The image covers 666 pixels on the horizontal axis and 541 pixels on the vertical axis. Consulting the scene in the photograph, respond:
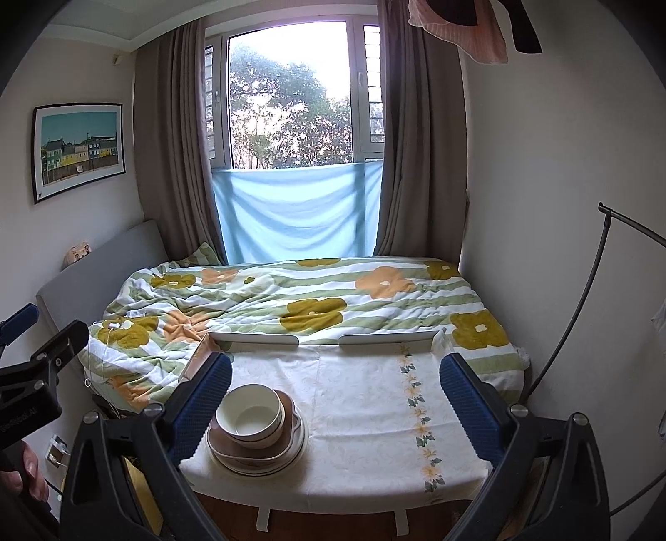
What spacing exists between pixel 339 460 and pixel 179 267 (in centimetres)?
171.1

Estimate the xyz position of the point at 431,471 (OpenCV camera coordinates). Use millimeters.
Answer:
(177, 344, 347)

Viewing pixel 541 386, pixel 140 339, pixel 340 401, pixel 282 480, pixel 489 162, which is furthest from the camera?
pixel 489 162

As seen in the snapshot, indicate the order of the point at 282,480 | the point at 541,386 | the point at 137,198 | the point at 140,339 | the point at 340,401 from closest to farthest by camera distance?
the point at 282,480, the point at 340,401, the point at 541,386, the point at 140,339, the point at 137,198

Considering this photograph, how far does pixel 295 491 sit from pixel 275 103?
6.935 ft

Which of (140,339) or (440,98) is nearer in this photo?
(140,339)

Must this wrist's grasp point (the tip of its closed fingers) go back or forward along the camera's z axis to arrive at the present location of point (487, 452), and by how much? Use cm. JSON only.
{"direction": "back", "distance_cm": 6.3}

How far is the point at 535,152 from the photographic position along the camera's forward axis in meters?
0.772

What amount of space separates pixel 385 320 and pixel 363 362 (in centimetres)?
51.0

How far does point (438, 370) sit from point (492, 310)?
0.987m

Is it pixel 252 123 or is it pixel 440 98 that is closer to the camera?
pixel 440 98

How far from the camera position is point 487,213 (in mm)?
1341

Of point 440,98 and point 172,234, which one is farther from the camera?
point 172,234

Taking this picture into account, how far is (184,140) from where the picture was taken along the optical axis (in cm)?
138.0

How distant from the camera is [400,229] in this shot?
175.5cm

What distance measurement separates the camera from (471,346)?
88.8 cm

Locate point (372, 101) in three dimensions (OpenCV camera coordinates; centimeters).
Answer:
(28.8, -135.8, 154.5)

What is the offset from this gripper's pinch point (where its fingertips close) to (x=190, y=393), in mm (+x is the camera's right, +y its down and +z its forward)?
(-59, 8, -45)

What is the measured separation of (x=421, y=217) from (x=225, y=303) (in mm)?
1399

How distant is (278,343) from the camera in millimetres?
695

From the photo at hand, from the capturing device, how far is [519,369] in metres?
0.738

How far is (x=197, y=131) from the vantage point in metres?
1.390

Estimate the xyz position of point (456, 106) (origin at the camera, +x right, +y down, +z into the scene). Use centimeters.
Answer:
(87.7, -126.7, 135.3)

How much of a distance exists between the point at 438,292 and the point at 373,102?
1.452 meters

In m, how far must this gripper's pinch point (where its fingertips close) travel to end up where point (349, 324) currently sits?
0.959

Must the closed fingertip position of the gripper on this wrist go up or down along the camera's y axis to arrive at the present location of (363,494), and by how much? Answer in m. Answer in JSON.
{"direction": "down", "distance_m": 0.326}

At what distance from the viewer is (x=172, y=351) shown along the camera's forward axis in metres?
0.938
